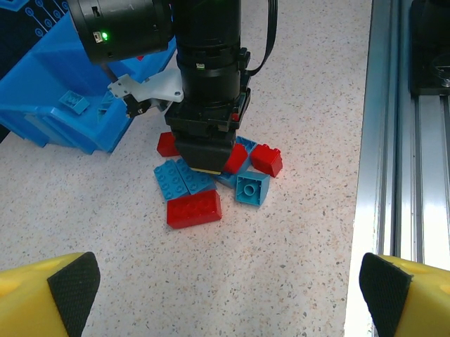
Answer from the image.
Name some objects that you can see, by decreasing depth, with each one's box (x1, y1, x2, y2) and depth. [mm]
- blue toy brick: [58, 91, 90, 114], 540 mm
- blue plastic bin: [0, 15, 176, 154], 518 mm
- blue toy brick: [98, 91, 115, 121], 509 mm
- blue toy brick: [154, 160, 189, 201], 363 mm
- blue toy brick: [236, 171, 270, 206], 324 mm
- red toy brick: [167, 190, 221, 229], 323 mm
- red toy brick: [250, 144, 283, 178], 322 mm

